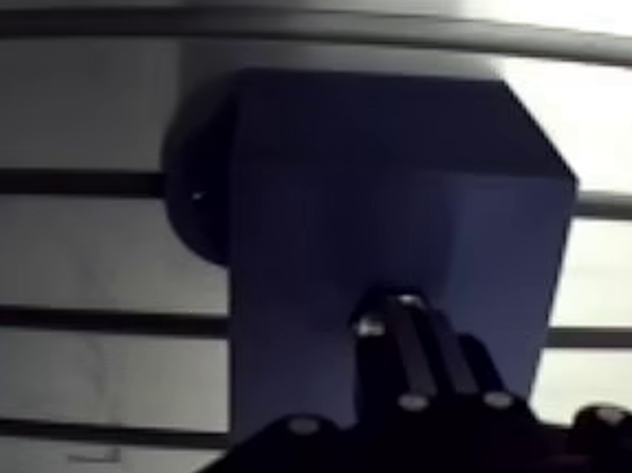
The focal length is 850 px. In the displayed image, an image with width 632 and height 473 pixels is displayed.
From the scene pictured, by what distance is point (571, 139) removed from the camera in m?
0.24

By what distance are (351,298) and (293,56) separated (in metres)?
0.08

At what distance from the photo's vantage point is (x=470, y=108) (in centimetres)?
21.0

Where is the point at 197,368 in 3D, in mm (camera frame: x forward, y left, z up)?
(281, 40, -44)

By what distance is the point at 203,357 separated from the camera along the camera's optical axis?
27.9 cm

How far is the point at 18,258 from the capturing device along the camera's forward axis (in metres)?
0.26

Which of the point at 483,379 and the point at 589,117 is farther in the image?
the point at 589,117

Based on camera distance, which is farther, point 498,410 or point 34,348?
point 34,348

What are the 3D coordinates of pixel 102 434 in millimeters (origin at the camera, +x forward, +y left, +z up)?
(299, 78, -73)

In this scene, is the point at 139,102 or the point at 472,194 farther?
the point at 139,102

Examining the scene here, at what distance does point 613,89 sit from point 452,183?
93 millimetres

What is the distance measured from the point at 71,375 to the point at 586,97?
192mm

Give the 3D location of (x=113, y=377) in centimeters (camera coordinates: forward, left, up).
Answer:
(28.2, 6.9, -4.8)

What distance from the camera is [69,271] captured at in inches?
10.32

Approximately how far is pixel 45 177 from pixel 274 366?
0.353 ft

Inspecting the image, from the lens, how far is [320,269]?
0.18 metres

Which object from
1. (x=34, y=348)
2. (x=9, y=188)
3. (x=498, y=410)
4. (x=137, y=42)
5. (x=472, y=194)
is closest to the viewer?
(x=498, y=410)

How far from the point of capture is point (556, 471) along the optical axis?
110mm

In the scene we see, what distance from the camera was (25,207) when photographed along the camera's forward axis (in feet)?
0.82

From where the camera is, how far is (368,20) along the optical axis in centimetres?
23.3

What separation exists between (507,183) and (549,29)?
8.1 cm

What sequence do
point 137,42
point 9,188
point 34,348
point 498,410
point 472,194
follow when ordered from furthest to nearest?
1. point 34,348
2. point 9,188
3. point 137,42
4. point 472,194
5. point 498,410

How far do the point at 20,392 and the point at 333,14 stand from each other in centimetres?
17.0
